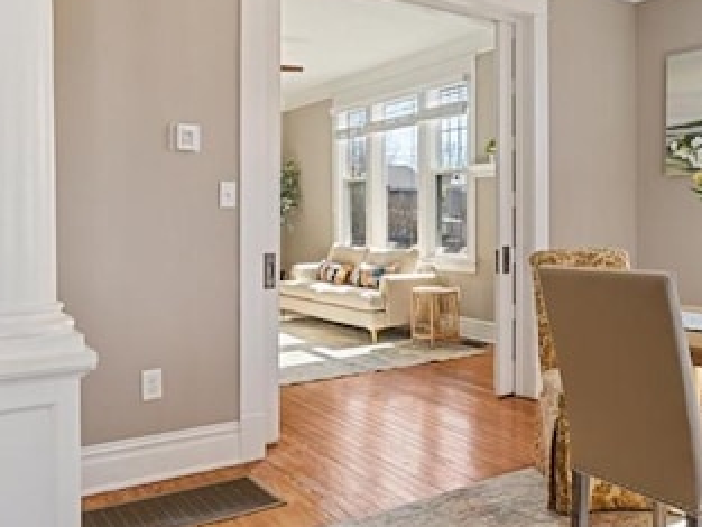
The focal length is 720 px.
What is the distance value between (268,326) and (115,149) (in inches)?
40.3

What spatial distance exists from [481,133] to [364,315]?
1.97m

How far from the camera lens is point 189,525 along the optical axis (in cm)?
263

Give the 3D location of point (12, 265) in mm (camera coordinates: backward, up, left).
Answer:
(-1944, -1, 883)

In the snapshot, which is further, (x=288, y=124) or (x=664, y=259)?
(x=288, y=124)

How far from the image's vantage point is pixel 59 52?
2784mm

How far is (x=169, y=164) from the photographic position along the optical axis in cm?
305

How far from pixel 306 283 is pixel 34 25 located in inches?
223

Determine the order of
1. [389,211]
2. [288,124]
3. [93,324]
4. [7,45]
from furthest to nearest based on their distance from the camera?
[288,124]
[389,211]
[93,324]
[7,45]

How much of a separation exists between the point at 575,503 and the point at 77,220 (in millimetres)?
2080

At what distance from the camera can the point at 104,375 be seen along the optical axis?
2.96m

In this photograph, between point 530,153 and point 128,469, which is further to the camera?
point 530,153

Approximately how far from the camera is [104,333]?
2955 millimetres

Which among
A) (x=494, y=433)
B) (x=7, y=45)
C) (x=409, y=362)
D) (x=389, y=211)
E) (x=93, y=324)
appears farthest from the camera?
(x=389, y=211)

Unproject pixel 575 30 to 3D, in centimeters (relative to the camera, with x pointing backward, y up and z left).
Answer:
(-441, 149, -143)

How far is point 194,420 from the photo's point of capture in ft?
10.4

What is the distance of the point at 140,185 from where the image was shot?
299 centimetres

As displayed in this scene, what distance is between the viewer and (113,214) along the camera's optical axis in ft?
9.64

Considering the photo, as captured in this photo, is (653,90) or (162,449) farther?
(653,90)

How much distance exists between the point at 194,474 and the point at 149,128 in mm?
1465

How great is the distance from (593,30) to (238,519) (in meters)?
3.63

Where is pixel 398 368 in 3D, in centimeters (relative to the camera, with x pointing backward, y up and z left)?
(-530, -76, -36)

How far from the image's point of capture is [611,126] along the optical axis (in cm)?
462
